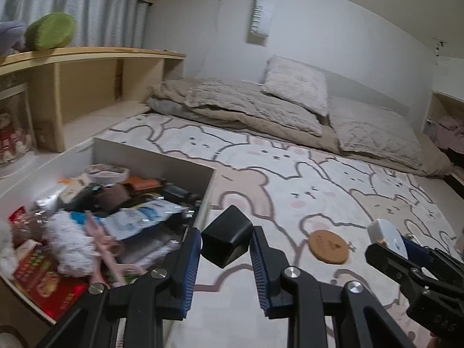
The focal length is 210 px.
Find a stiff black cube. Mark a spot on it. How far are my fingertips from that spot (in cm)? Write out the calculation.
Where the fingertips would meet: pixel (223, 234), depth ≈ 13.1 cm
Stiff black cube: pixel (227, 239), depth ≈ 10.7 cm
Ahead = object depth - fingertip depth = 10.7 - 13.1 = -2.4 cm
Right of the fingertips ≈ 0.2 cm
Down from the fingertips ≈ -0.4 cm
Distance = sqrt(ahead^2 + right^2 + down^2) = sqrt((-2.4)^2 + 0.2^2 + (-0.4)^2) = 2.4 cm
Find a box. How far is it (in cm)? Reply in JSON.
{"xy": [153, 159], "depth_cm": 35.9}
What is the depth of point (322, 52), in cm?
105.8
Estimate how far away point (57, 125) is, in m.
0.406
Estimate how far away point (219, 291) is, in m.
0.271
